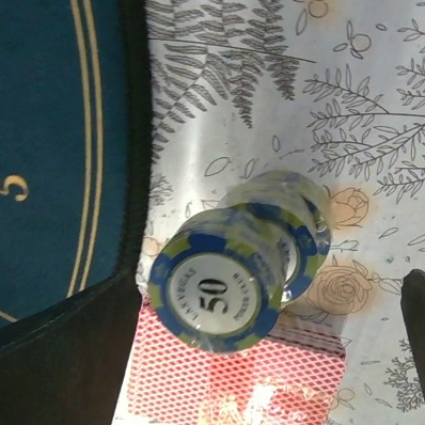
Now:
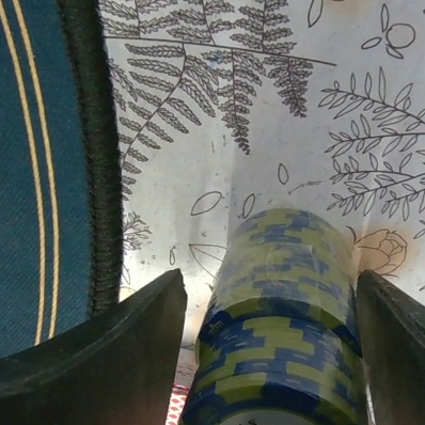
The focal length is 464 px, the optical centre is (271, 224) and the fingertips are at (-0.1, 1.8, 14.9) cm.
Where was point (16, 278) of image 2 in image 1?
[61, 228]
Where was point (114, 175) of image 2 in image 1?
[148, 142]
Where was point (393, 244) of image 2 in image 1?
[358, 199]
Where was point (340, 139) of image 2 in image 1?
[318, 117]
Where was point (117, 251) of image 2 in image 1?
[145, 205]
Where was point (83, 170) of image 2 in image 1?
[125, 137]
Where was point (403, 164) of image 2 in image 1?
[364, 137]
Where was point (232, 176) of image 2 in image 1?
[237, 145]
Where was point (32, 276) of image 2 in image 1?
[75, 225]
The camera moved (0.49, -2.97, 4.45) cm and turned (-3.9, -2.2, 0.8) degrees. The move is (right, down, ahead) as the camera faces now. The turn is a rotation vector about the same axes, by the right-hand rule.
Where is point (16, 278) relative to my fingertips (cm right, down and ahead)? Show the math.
In image 1: (61, 228)
Lens distortion: small
Corrected for the turn = (61, 228) rotated by (3.9, 2.2, -0.8) degrees = (82, 199)
Disparity in y = 199 - 278 = -79 px
Pixels from centre = 199 - 224 = -25 px
Depth = (focal length * move down - pixels from centre * move ahead) / disparity = (464 * (-2.97) - (-25) * 4.45) / (-79) = (-1378.08 - (-111.25)) / (-79) = -1266.83 / (-79) = 16.0 cm
Right of the camera = (x - centre x) * depth / focal length = (16 - 271) * 16.0 / 464 = -8.8 cm
Down from the camera = (y - centre y) * depth / focal length = (278 - 224) * 16.0 / 464 = 1.9 cm
Offset = (right, down, depth) - fingertips = (-8.8, 1.9, 16.0) - (-0.1, 1.8, 14.9) = (-8.7, 0.1, 1.1) cm
Between the fingers? no
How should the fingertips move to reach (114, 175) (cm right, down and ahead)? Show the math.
In image 1: (148, 142)
Lens distortion: small
Corrected for the turn = (148, 142) rotated by (3.9, 2.2, -0.8) degrees = (164, 112)
Disparity in y = 112 - 175 = -63 px
Pixels from centre = 112 - 224 = -112 px
Depth = (focal length * move down - pixels from centre * move ahead) / disparity = (464 * (-2.97) - (-112) * 4.45) / (-63) = (-1378.08 - (-498.4)) / (-63) = -879.68 / (-63) = 14.0 cm
Right of the camera = (x - centre x) * depth / focal length = (114 - 271) * 14.0 / 464 = -4.7 cm
Down from the camera = (y - centre y) * depth / focal length = (175 - 224) * 14.0 / 464 = -1.5 cm
Offset = (right, down, depth) - fingertips = (-4.7, -1.5, 14.0) - (-0.1, 1.8, 14.9) = (-4.6, -3.3, -0.9) cm
Between the fingers? no
